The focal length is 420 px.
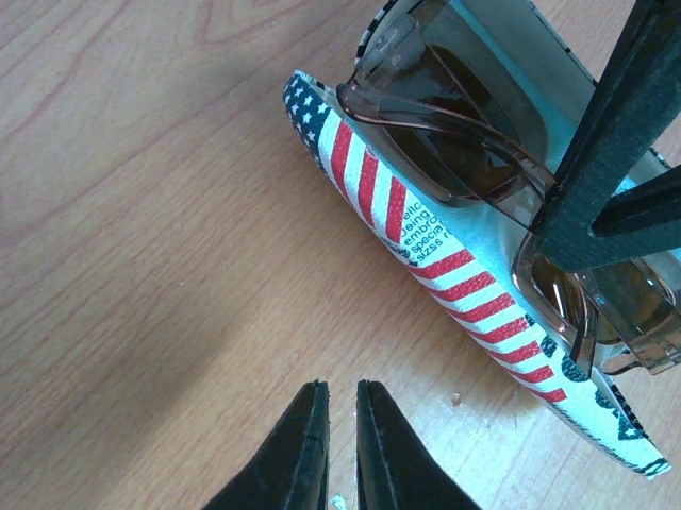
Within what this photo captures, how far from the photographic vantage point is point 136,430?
124 millimetres

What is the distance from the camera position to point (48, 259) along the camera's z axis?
123mm

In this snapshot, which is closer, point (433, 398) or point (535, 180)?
point (535, 180)

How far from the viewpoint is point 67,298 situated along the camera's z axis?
12.3cm

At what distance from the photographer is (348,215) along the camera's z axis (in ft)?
0.50

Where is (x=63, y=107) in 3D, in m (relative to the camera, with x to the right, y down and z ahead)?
(-0.087, -0.047, 0.130)

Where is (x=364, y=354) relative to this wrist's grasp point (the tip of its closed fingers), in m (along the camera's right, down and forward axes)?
(0.008, 0.000, 0.051)

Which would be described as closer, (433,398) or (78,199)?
(78,199)

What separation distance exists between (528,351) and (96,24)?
0.17 meters

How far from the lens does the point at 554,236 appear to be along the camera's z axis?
0.11 meters

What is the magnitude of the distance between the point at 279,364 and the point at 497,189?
8.8cm

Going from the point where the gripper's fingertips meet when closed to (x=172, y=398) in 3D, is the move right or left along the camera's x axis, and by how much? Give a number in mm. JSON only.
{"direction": "left", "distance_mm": 52}

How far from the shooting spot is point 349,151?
0.11 m

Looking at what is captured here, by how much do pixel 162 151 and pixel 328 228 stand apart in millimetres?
61

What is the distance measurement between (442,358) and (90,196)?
13.1cm

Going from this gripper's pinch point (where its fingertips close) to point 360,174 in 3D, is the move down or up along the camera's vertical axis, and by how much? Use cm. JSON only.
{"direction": "up", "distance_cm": 5.7}

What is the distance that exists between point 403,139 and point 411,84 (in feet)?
0.07

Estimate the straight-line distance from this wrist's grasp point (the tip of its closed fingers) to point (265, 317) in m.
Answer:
0.05

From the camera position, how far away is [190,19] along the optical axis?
0.478 ft

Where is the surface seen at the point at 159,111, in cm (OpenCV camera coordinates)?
(-6.0, -4.9, 13.8)

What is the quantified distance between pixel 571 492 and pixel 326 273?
13.0cm

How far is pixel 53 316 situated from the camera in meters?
0.12

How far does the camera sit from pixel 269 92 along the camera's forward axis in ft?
0.49

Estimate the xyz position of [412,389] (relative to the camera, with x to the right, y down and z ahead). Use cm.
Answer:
(2.7, 4.8, 14.9)

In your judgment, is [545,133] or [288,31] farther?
[288,31]
